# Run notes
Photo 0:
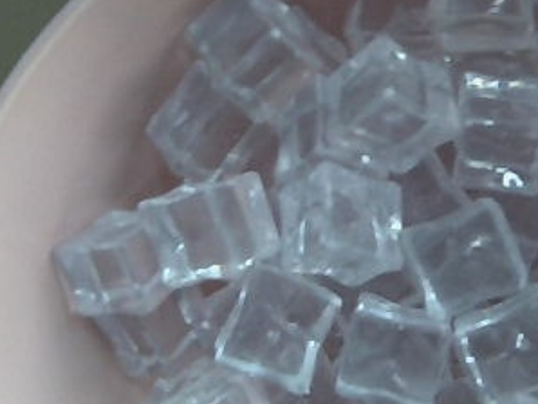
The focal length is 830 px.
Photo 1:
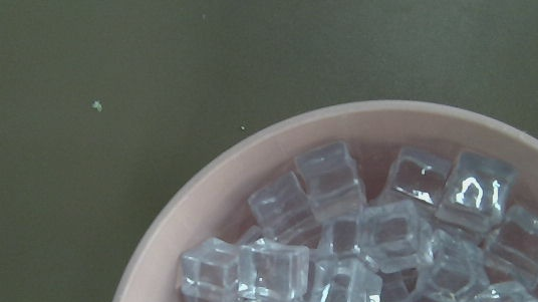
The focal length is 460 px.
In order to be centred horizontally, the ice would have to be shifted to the left.
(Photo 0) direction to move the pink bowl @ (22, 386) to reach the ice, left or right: right
